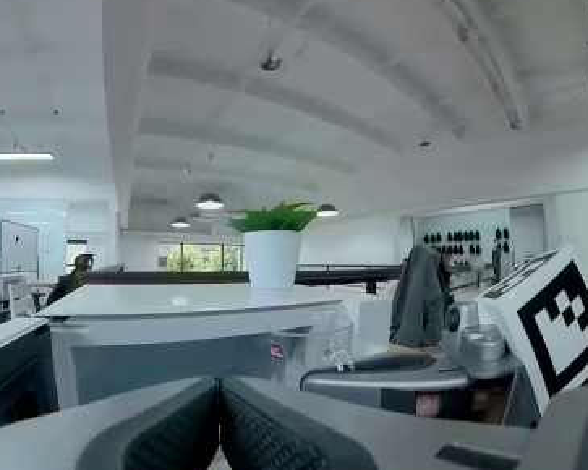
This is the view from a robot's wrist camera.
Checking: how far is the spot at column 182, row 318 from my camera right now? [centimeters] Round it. 22 cm
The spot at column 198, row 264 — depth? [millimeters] 7650 mm
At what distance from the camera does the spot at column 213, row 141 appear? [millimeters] 5139 mm
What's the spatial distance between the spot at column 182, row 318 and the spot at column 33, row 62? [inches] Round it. 180 in
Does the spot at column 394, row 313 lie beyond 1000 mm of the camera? yes
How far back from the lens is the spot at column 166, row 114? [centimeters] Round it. 409 cm
